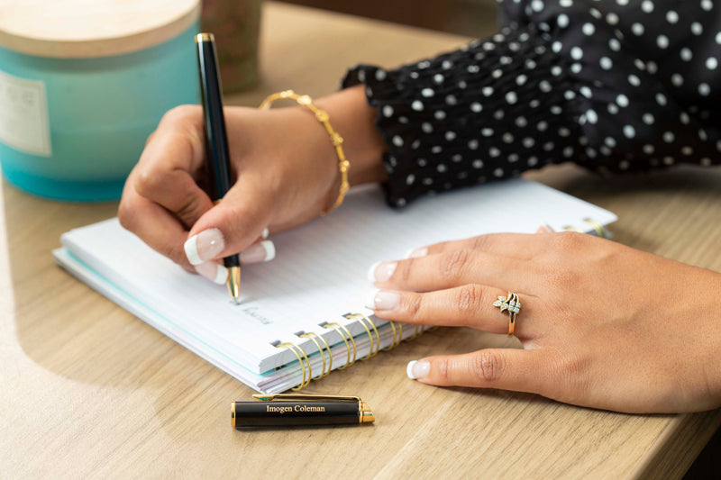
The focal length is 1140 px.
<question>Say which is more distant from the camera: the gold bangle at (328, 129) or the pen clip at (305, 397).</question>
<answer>gold bangle</answer>
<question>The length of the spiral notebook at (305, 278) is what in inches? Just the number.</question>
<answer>8.0</answer>
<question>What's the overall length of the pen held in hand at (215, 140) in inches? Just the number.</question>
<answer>4.4</answer>
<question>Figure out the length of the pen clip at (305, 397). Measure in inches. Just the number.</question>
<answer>1.5</answer>
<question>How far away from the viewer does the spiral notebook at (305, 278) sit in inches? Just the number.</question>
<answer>18.8</answer>
